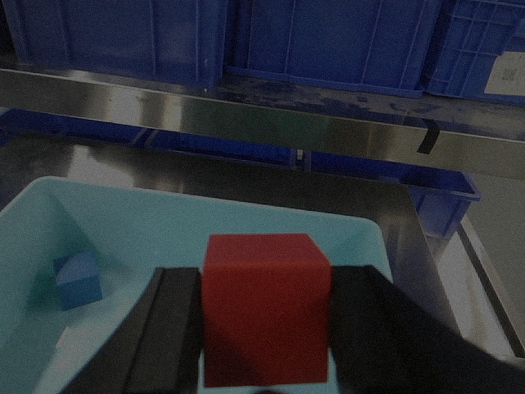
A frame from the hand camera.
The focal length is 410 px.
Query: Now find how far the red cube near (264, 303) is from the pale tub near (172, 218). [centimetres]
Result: Straight line: 29 centimeters.
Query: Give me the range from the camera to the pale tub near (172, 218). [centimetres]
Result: The camera is 38 centimeters from the pale tub near (172, 218).
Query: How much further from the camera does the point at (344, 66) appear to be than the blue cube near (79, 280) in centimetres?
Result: Close to 33 centimeters.
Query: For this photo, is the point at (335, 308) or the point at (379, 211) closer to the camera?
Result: The point at (335, 308), it seems.
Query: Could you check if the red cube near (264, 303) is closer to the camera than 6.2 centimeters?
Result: no
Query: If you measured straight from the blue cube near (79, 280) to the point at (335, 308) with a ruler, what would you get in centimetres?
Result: My estimate is 32 centimeters.
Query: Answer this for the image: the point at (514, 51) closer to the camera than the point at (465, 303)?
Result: yes
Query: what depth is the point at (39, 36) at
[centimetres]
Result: Roughly 60 centimeters from the viewpoint.
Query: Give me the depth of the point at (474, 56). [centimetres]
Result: I'd estimate 68 centimeters.
